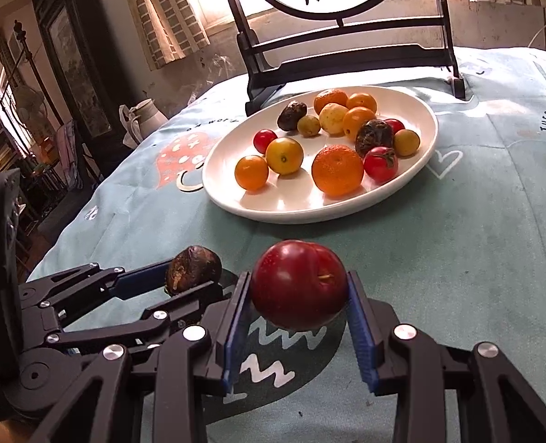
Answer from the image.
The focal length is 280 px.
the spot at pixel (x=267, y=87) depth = 0.499 m
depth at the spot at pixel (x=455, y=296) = 0.144 m
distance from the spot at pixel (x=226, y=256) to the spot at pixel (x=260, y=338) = 0.088 m
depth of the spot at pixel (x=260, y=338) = 0.181 m
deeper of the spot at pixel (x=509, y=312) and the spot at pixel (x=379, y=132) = the spot at pixel (x=379, y=132)
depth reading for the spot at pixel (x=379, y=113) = 0.318 m
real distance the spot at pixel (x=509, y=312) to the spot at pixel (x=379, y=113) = 0.278 m
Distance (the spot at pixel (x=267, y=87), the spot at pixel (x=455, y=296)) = 0.483 m
